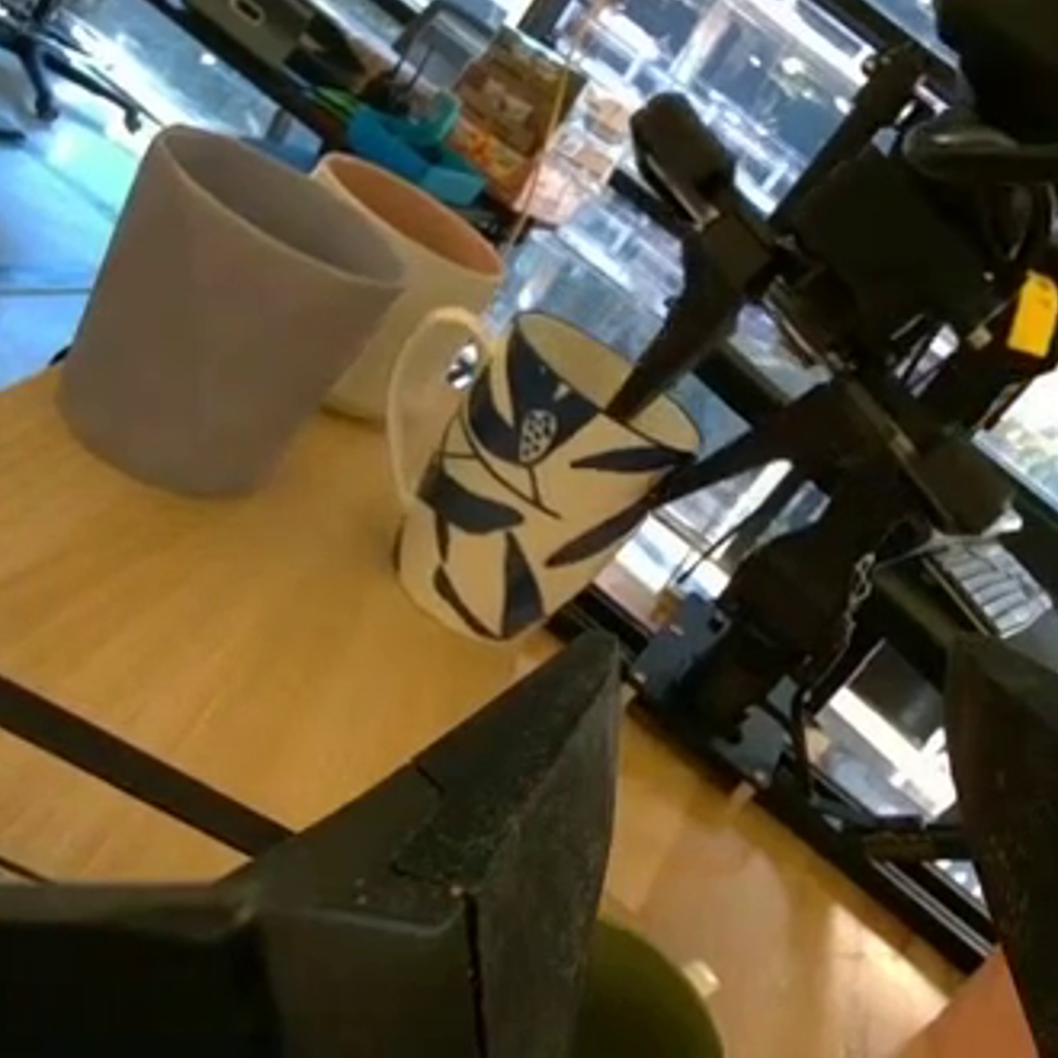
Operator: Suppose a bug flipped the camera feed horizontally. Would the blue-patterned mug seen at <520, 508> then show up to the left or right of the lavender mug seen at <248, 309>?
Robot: left
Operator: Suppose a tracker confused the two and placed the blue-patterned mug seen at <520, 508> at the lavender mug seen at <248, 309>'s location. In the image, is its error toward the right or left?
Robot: left
